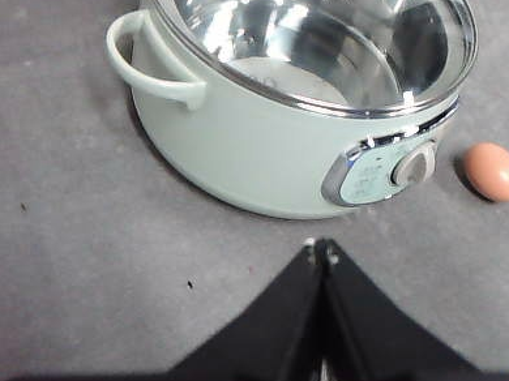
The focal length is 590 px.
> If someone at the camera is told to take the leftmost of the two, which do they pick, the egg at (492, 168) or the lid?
The lid
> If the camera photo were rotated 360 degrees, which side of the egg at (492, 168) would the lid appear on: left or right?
Left
